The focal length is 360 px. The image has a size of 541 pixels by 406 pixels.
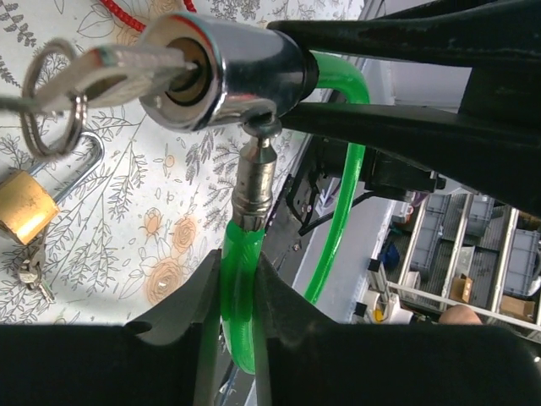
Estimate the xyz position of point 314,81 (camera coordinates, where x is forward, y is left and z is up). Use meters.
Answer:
(0.105, -0.012, 0.035)

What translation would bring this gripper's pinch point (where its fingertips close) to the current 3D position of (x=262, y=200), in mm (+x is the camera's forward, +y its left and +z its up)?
(-51, -11, 21)

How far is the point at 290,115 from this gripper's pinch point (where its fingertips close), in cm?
6.6

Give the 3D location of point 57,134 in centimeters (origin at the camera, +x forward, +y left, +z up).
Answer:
(19.1, 11.7, 3.8)

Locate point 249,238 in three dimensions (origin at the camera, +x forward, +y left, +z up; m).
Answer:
(0.104, 0.006, -0.010)

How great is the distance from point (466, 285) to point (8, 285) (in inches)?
156.09

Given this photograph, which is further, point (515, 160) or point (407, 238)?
point (407, 238)

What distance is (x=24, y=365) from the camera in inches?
1.15

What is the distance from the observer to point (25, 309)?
0.632 feet

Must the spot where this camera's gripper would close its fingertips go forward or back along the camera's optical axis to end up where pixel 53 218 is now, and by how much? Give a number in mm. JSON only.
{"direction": "forward", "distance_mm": 49}

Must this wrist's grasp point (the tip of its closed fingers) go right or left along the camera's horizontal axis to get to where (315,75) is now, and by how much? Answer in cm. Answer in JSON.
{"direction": "right", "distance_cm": 2.7}

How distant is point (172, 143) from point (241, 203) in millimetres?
187

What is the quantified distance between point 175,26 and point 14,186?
150 millimetres

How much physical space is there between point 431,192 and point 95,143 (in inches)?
13.37

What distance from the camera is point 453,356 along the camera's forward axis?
3.3 cm

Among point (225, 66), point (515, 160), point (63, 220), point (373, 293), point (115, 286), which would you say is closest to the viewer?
point (225, 66)

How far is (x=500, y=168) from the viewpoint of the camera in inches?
3.52

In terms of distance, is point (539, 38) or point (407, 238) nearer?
point (539, 38)

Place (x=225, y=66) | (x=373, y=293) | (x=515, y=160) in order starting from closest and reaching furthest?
(x=225, y=66) → (x=515, y=160) → (x=373, y=293)

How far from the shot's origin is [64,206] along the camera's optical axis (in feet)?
0.664

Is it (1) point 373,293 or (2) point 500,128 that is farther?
(1) point 373,293

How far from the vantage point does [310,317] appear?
7.8cm

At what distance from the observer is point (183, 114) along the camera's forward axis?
0.227 feet

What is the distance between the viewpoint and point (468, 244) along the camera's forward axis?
3.753m

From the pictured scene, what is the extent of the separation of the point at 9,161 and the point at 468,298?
13.121 feet

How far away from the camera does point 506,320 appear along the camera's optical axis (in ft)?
10.948
